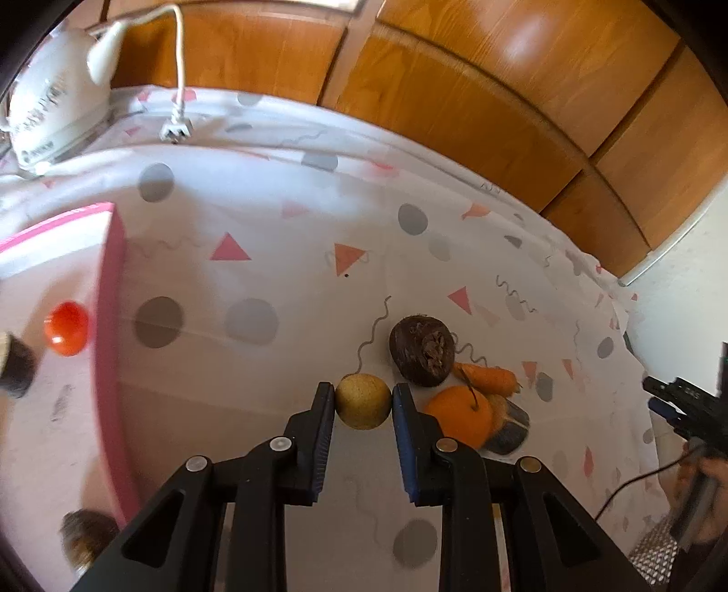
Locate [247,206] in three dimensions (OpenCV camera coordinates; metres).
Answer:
(-0.084, -0.082, 0.184)

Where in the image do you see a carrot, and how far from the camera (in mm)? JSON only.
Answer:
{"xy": [489, 377], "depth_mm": 180}

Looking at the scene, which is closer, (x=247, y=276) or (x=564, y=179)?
(x=247, y=276)

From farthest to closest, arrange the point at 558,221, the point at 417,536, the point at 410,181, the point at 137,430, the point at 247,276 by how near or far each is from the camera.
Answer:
the point at 558,221 > the point at 410,181 > the point at 247,276 > the point at 417,536 > the point at 137,430

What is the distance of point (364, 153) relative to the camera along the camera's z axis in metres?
0.264

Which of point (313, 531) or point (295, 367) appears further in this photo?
point (295, 367)

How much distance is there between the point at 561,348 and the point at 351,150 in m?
0.322

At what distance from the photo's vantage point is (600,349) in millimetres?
268

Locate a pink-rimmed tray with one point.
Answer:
(112, 319)

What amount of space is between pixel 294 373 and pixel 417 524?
11.0 centimetres

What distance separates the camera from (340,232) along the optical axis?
8.24 inches

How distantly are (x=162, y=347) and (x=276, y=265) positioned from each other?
3.46 inches

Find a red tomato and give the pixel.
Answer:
(67,327)

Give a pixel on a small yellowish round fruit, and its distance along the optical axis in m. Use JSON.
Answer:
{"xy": [363, 402], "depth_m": 0.107}

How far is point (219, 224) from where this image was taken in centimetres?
16.8

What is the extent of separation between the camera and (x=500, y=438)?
143 millimetres

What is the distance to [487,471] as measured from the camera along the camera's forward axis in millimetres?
65

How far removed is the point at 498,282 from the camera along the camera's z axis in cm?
26.6

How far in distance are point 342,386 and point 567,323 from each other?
303 mm

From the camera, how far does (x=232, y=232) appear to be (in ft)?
0.557

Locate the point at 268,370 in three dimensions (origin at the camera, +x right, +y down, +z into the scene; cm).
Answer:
(-4.9, 2.8, 13.8)

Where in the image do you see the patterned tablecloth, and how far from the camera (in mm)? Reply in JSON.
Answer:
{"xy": [255, 219], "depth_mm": 183}

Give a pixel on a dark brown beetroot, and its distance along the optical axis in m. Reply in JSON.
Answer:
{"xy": [422, 351], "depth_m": 0.157}
